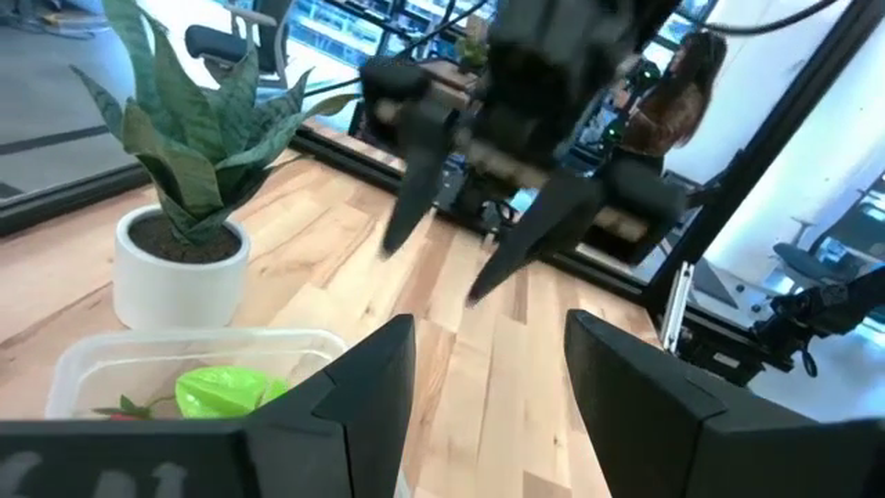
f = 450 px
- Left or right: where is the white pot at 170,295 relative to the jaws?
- left
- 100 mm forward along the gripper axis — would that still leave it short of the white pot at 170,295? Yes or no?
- yes
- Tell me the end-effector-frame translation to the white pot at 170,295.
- left 218 mm; down 88 mm; forward 206 mm
